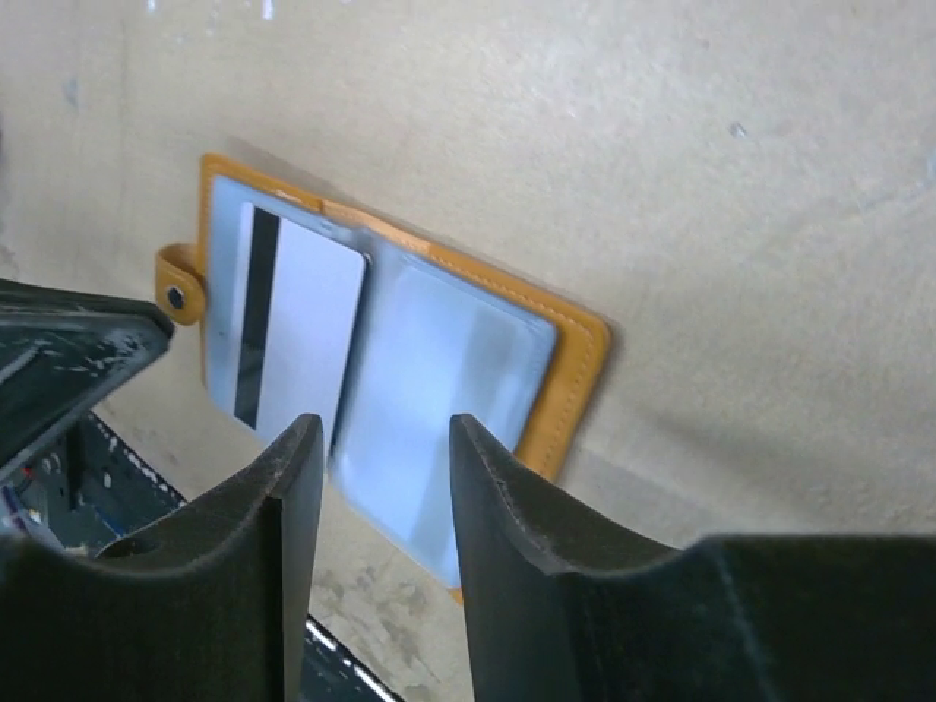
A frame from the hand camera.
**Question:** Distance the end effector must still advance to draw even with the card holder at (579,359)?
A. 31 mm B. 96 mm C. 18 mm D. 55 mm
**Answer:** C. 18 mm

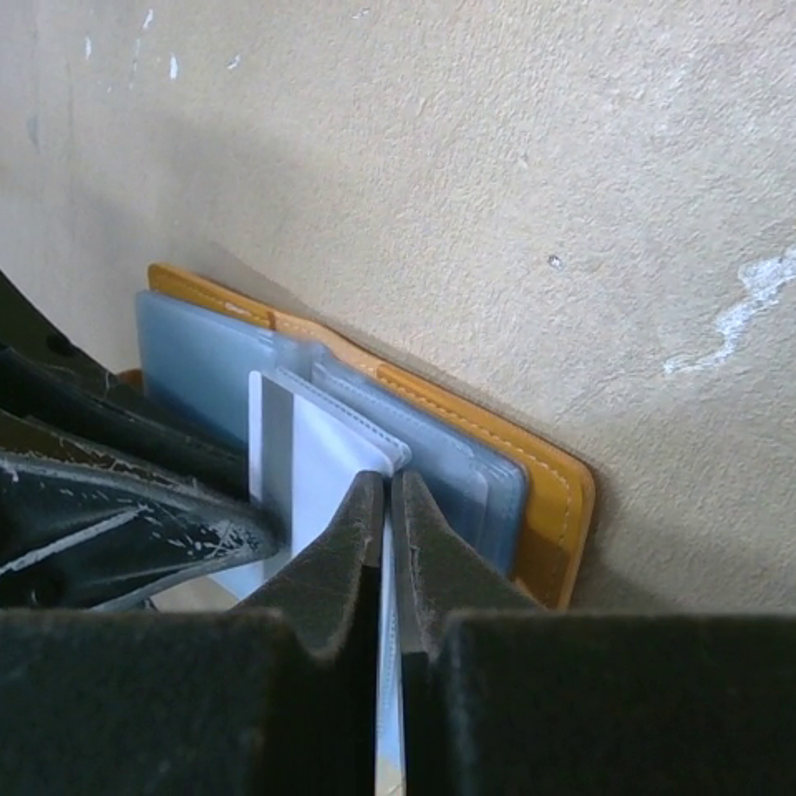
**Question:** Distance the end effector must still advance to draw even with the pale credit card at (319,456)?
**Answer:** 14 mm

